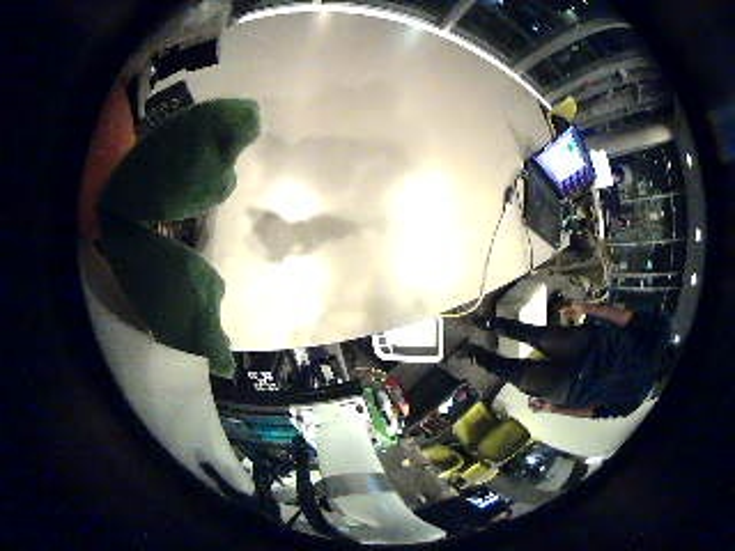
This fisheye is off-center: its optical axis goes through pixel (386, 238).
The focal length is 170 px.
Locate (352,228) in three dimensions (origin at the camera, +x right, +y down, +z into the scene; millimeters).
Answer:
(-64, -3, 292)

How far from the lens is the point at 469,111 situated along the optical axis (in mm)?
427

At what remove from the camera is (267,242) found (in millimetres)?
242

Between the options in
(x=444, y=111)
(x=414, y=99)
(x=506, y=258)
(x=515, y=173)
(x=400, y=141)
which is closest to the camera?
(x=400, y=141)

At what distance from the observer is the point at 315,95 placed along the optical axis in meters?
0.278

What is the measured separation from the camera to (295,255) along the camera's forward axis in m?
0.255

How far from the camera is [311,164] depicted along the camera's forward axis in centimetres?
27.3

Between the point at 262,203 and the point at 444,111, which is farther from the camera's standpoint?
the point at 444,111

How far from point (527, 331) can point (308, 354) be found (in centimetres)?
113.9

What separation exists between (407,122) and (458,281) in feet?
1.231

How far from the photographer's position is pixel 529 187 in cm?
48.0

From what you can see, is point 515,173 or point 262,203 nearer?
point 262,203

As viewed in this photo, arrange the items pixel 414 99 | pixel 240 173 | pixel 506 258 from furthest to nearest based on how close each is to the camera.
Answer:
pixel 506 258 → pixel 414 99 → pixel 240 173

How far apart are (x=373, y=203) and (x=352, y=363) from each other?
1027 millimetres

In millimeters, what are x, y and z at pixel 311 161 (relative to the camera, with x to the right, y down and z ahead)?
(-138, -119, 273)

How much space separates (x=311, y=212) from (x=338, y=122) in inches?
7.25

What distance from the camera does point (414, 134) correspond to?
35.0cm

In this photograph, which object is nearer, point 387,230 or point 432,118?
point 387,230

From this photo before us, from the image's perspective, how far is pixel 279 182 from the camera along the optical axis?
0.252 metres

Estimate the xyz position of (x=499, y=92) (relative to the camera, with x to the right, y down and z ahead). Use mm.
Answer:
(468, -583, 515)

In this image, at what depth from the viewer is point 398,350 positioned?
88.6 cm

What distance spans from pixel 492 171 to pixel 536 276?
1.932 meters

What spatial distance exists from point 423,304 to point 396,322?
0.067m
